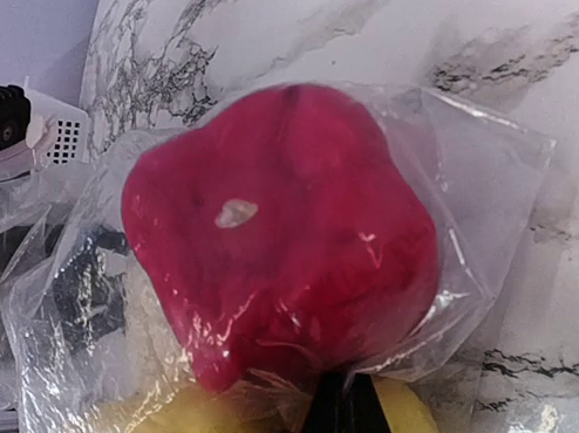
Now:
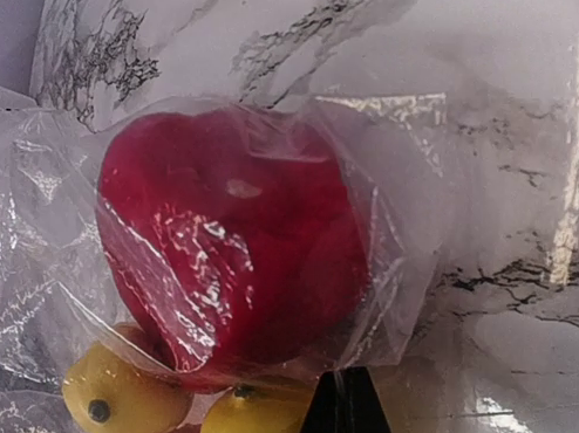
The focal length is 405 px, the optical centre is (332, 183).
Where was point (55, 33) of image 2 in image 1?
[110, 47]
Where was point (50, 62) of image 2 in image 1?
[104, 76]
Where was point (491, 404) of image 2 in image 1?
out of view
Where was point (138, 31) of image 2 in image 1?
[209, 66]
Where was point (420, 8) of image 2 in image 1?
[528, 107]
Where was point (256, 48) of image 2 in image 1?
hidden
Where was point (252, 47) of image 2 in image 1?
hidden
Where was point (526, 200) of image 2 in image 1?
out of view
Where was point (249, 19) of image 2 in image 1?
[339, 81]
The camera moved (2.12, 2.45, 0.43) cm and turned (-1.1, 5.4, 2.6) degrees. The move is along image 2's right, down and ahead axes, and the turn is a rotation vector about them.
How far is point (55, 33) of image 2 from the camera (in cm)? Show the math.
In image 1: (110, 47)
Lens distortion: too large to triangulate
Depth by eye: about 42.5 cm
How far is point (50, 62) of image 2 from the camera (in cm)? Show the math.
In image 1: (104, 76)
Lens distortion: too large to triangulate
Depth by eye: about 42.9 cm
